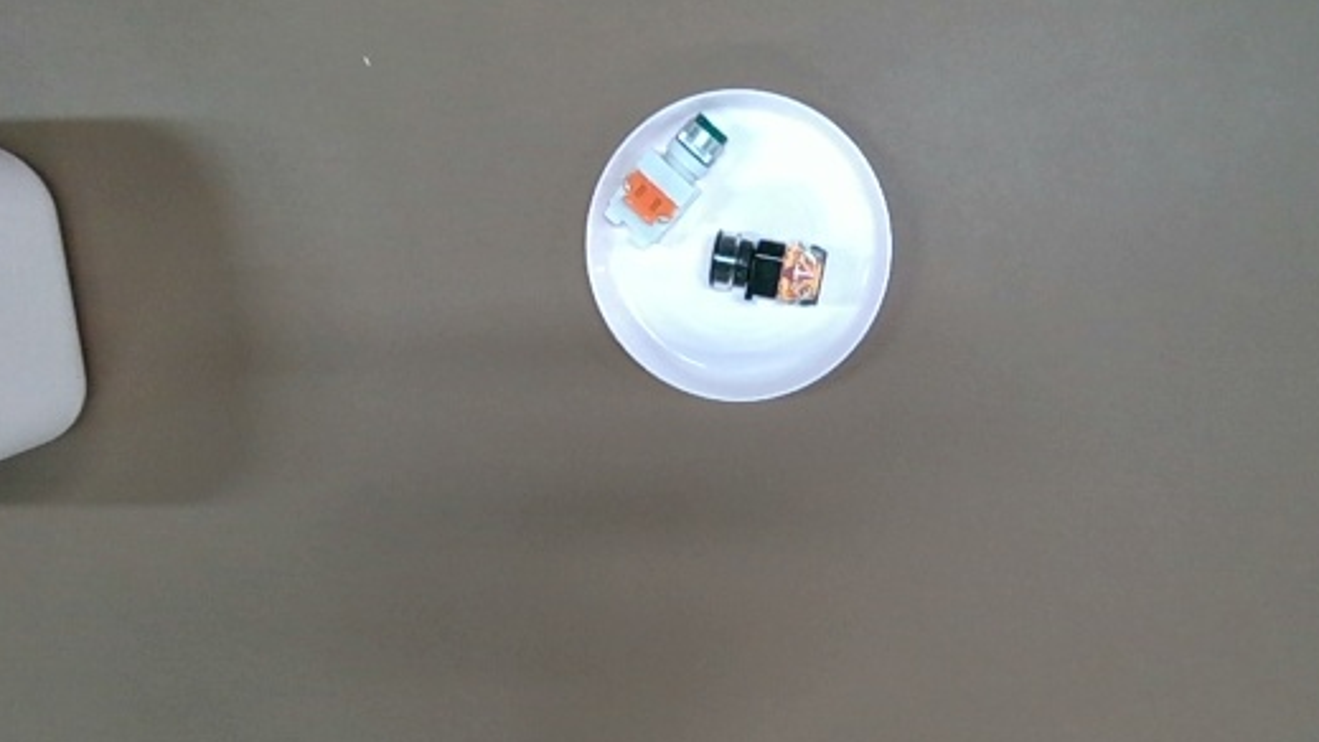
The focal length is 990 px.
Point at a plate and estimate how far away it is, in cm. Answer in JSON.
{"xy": [700, 362], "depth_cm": 61.9}
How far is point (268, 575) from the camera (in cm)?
68.6
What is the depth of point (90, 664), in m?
0.716
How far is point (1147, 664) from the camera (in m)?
0.640
